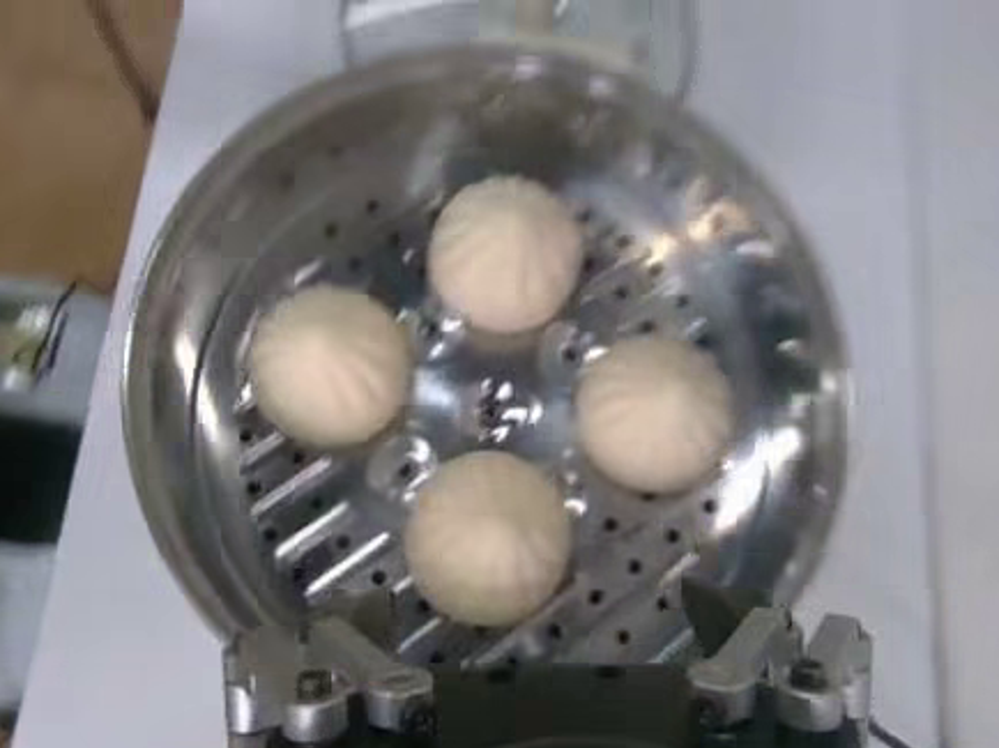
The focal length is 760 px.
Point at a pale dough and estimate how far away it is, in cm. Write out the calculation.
Position in the image: (486, 539)
Endpoints: (487, 452), (487, 624)
Size in pixels = 624 - 452 = 172 px
Physical size: about 7.4 cm
Distance = focal length * physical size / size in pixels = 760 * 7.4 / 172 = 32.7 cm
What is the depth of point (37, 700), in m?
0.47
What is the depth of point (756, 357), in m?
0.36
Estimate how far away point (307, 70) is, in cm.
59.1
